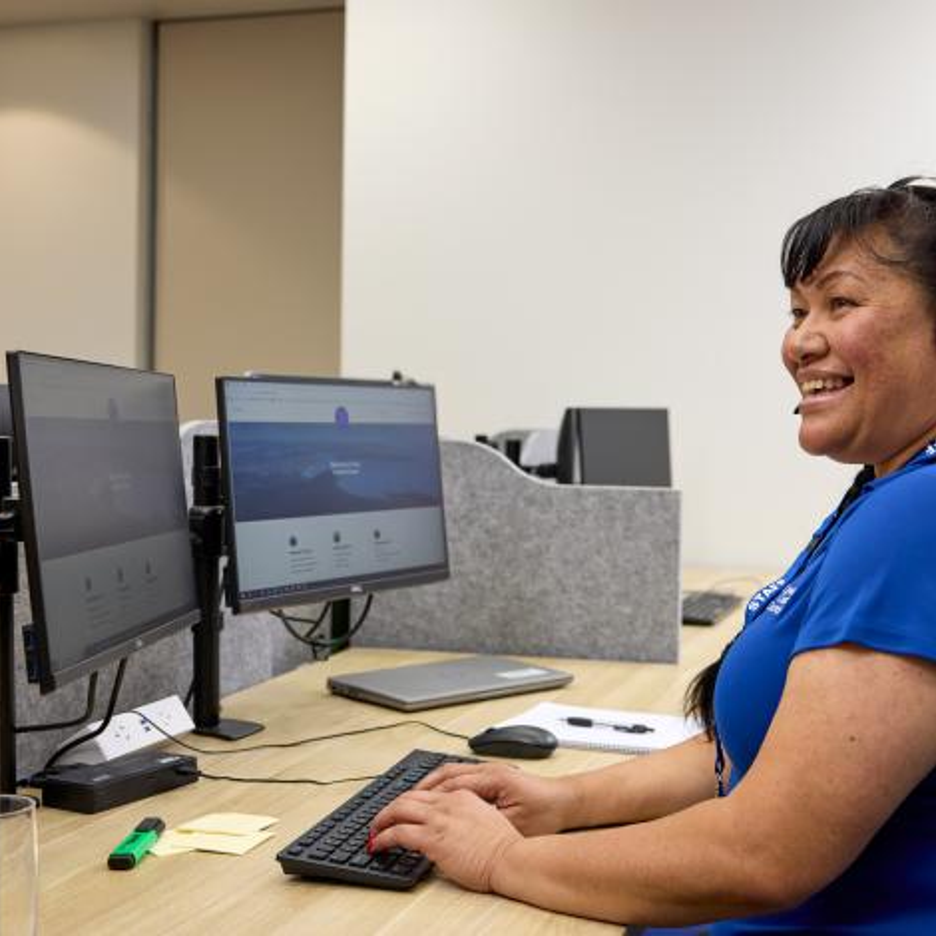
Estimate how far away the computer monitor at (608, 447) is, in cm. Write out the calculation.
Endpoints: (557, 447), (670, 447)
Real size ≈ 25.5 cm
Size in pixels = 670 − 557 = 113 px
Focal length ≈ 1210 px
Depth = focal length × real size ÷ size in pixels = 1210 × 25.5 ÷ 113 = 273.1 cm
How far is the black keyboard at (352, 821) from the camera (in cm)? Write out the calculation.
Endpoints: (315, 881), (474, 758)
Real size ≈ 15.5 cm
Size in pixels = √((474 − 315)² + (881 − 758)²) = 201 px
Depth = focal length × real size ÷ size in pixels = 1210 × 15.5 ÷ 201 = 93.3 cm
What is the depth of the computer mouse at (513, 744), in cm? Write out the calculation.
Endpoints: (468, 740), (558, 744)
Real size ≈ 9.7 cm
Size in pixels = √((558 − 468)² + (744 − 740)²) = 90 px
Depth = focal length × real size ÷ size in pixels = 1210 × 9.7 ÷ 90 = 130.4 cm
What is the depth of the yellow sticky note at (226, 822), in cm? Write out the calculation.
Endpoints: (180, 824), (277, 824)
Real size ≈ 8.4 cm
Size in pixels = 277 − 180 = 97 px
Depth = focal length × real size ÷ size in pixels = 1210 × 8.4 ÷ 97 = 104.8 cm
